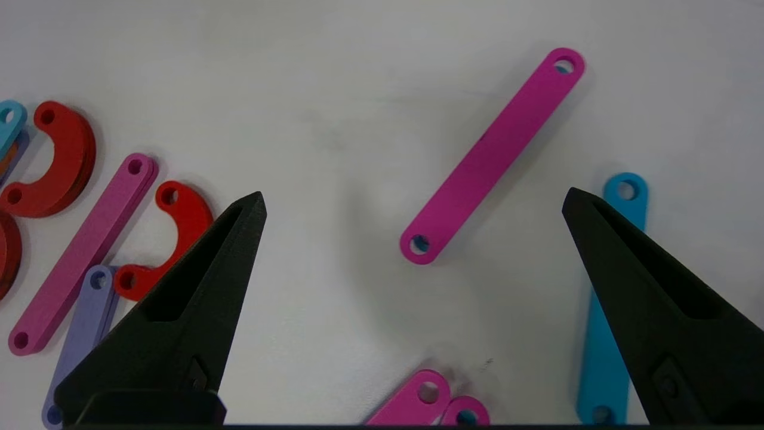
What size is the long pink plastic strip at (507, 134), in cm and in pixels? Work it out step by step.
Real size ≈ 13.2 cm
Endpoints: (408, 258), (575, 51)
Size in pixels = sqrt((575 - 408)^2 + (258 - 51)^2) = 266 px
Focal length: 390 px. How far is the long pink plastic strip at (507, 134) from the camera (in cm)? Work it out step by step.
Distance = focal length * real size / size in pixels = 390 * 13.2 / 266 = 19.4 cm
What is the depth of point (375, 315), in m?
0.194
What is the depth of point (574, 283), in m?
0.186
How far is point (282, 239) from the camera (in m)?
0.207
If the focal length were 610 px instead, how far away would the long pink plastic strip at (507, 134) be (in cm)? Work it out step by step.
Distance = focal length * real size / size in pixels = 610 * 13.2 / 266 = 30.3 cm
